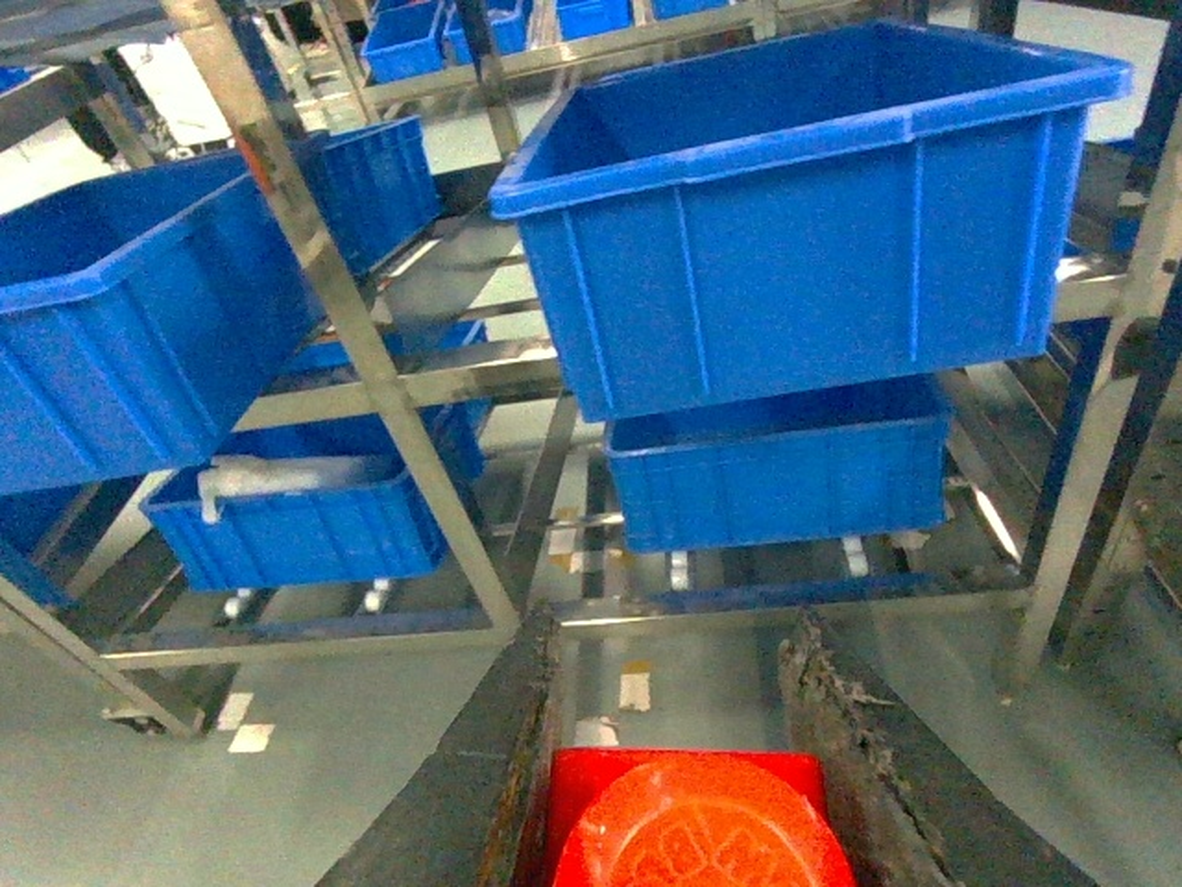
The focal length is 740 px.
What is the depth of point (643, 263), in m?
0.459
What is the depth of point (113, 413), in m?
0.577
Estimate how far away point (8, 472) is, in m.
0.624
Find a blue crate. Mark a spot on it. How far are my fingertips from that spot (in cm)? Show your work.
Where the fingertips would meet: at (672, 624), depth ≈ 10.1 cm
Blue crate: at (856, 222), depth ≈ 43.6 cm
Ahead = object depth − fingertip depth = 43.6 − 10.1 = 33.5 cm
Right of the fingertips ≈ 13.9 cm
Down from the fingertips ≈ -16.3 cm
Distance = √(ahead² + right² + down²) = √(33.5² + 13.9² + (-16.3)²) = 39.8 cm
